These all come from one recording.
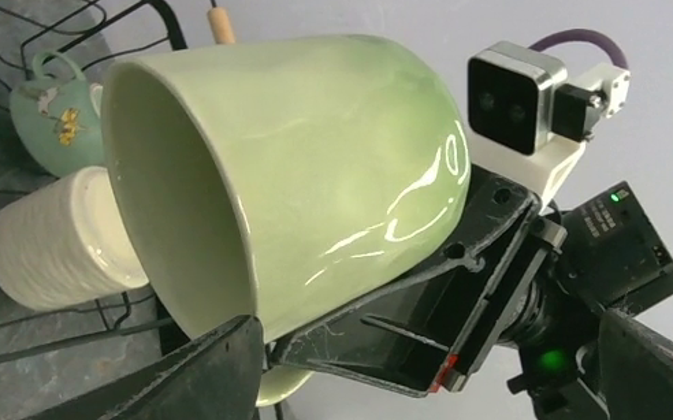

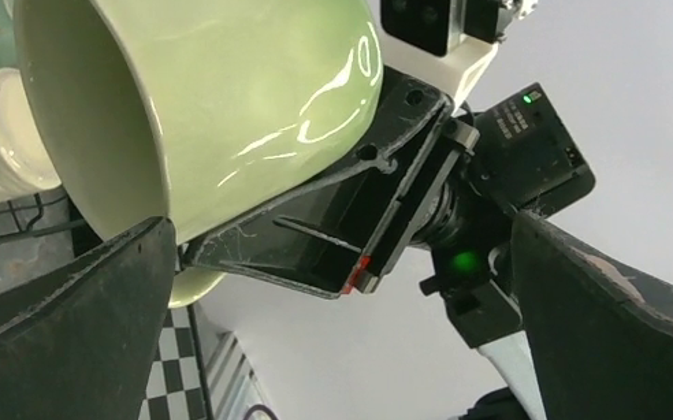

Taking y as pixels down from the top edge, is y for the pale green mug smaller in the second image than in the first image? yes
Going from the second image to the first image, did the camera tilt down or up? up
